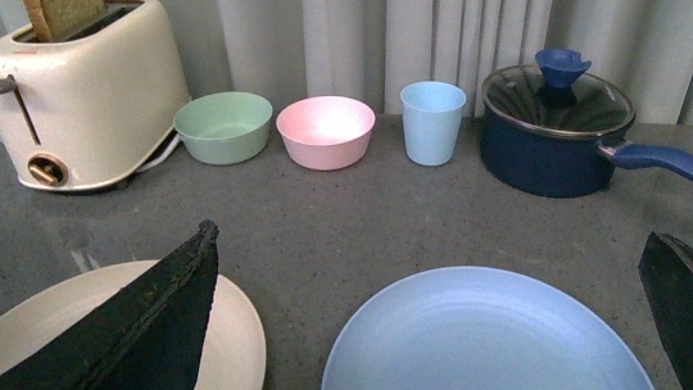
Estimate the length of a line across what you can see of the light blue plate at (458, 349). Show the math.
Physical size ≈ 21.1 cm
Edge pixels: (333, 350), (629, 350)
Size in the image = 629 - 333 = 296 px
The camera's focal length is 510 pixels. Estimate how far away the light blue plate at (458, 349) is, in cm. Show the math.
Distance from the camera = focal length * physical size / size in the image = 510 * 21.1 / 296 = 36.4 cm
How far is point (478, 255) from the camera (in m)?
0.480
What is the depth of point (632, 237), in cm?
50.3
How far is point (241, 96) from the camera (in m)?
0.670
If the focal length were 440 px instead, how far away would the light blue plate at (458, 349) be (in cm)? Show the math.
Distance from the camera = focal length * physical size / size in the image = 440 * 21.1 / 296 = 31.4 cm
